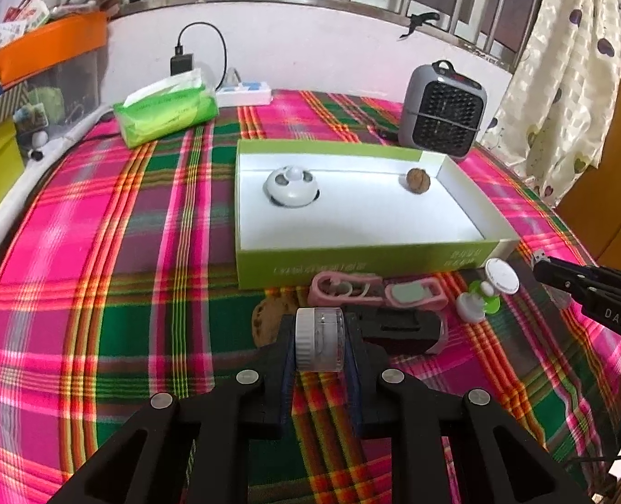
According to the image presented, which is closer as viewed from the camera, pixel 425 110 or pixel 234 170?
pixel 234 170

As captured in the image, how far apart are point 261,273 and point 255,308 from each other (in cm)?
2.2

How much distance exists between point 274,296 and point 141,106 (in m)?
0.307

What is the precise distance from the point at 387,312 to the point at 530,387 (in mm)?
136

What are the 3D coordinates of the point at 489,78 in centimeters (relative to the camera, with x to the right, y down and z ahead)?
(49.4, -48.4, 55.9)

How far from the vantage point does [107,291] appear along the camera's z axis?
157 mm

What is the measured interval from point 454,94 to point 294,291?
32.1 centimetres

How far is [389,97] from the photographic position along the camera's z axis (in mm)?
587

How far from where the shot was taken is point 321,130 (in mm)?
370

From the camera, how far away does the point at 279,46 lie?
46.8 centimetres

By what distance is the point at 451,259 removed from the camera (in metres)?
0.199

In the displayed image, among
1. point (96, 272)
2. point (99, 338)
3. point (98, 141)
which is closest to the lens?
point (99, 338)

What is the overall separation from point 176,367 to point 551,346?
288 mm

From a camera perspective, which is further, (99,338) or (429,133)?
(429,133)

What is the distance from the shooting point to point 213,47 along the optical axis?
43.9 cm

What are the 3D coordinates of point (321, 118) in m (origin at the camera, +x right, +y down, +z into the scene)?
(0.016, -0.211, 0.411)

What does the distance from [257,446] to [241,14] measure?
64.4 cm

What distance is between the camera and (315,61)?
0.504 metres

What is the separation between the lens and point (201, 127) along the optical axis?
1.109ft

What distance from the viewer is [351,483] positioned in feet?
0.342

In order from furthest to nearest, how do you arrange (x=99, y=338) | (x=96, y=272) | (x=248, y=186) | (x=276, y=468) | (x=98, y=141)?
(x=98, y=141)
(x=248, y=186)
(x=96, y=272)
(x=99, y=338)
(x=276, y=468)

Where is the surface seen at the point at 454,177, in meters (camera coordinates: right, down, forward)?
(0.166, -0.086, 0.287)
